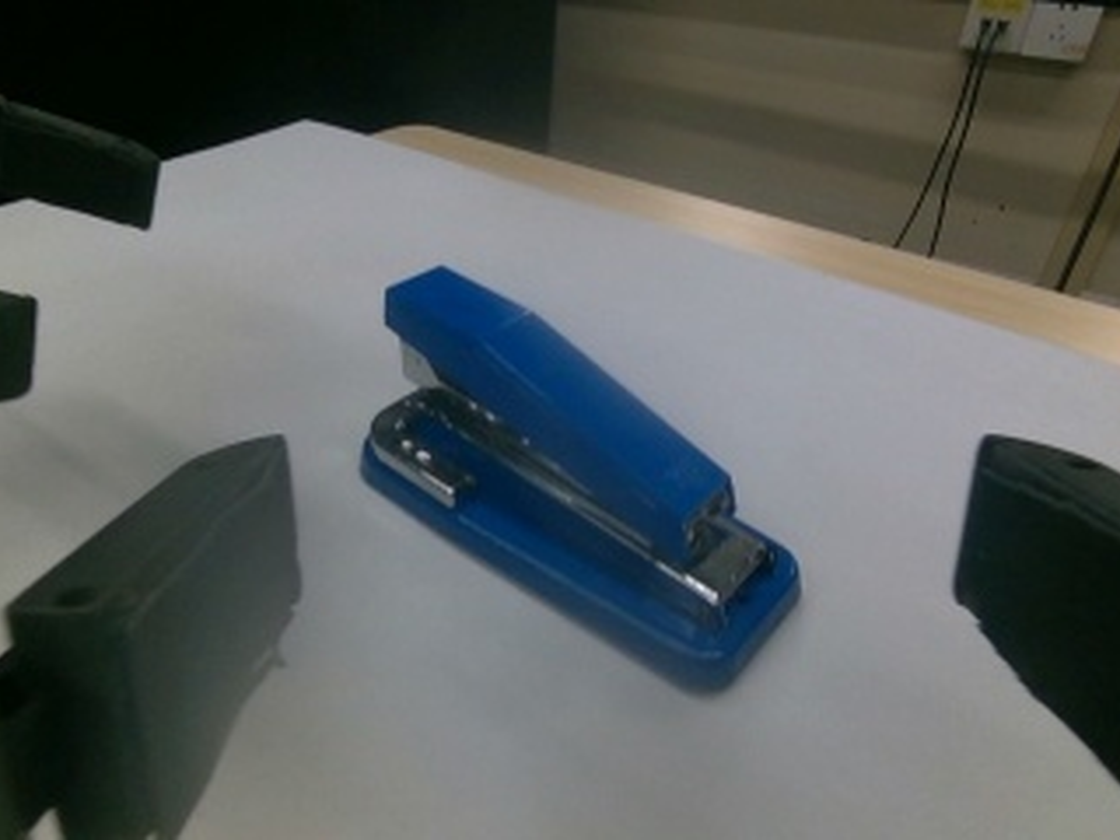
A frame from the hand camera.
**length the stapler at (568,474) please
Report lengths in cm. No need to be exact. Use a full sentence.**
The longest side of the stapler at (568,474) is approximately 13 cm.

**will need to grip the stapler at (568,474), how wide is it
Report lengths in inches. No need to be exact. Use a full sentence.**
Edge to edge, the stapler at (568,474) spans 2 in.

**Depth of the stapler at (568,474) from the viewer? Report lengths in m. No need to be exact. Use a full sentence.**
The z-distance from the camera to the stapler at (568,474) is 0.20 m.

